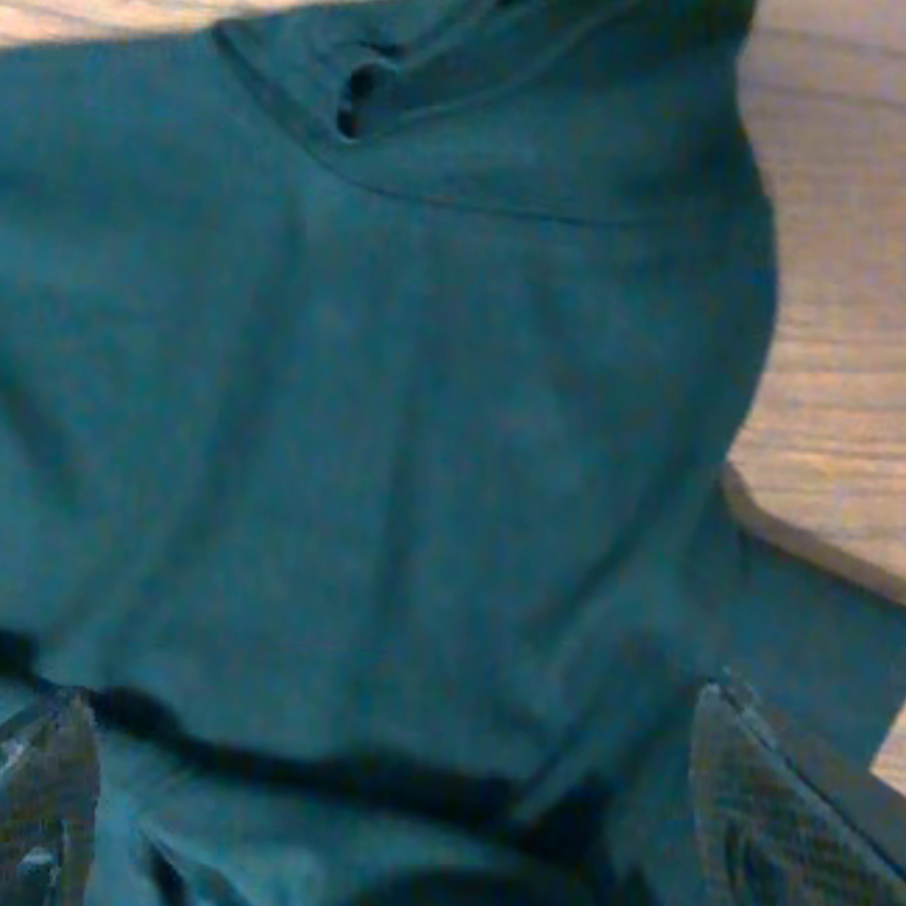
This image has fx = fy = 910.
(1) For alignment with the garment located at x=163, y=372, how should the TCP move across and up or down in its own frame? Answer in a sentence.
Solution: Shift 0.077 m to the left and 0.039 m down.
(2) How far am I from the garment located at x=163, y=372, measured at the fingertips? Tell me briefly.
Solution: Close to 0.230 m.
